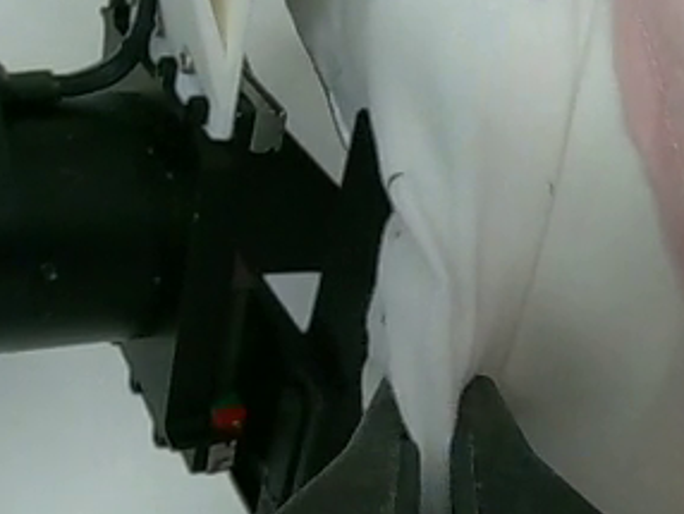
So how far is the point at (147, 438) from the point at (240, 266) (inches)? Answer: 7 in
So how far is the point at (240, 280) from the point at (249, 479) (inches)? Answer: 2 in
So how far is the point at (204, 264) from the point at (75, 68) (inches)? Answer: 9 in
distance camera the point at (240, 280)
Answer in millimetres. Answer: 197 mm
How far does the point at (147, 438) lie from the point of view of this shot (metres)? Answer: 0.35 m
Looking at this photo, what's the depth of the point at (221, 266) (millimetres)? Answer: 195 mm
